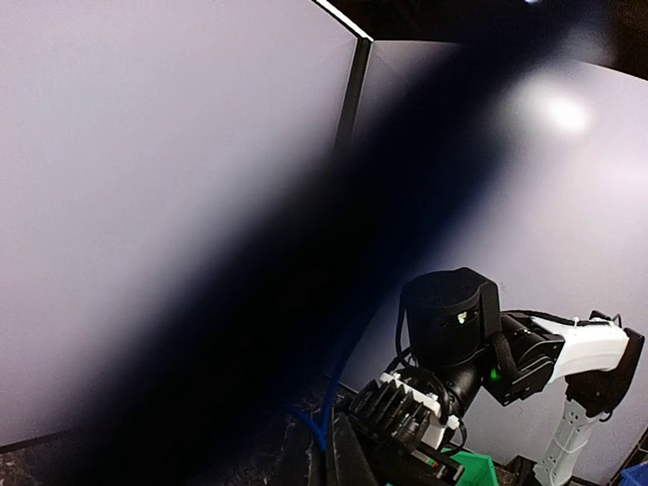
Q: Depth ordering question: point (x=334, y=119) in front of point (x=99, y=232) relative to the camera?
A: No.
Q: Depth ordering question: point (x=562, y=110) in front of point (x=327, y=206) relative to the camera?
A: Yes.
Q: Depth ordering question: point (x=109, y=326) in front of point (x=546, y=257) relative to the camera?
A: Yes.
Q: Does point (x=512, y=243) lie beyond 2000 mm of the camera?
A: No.
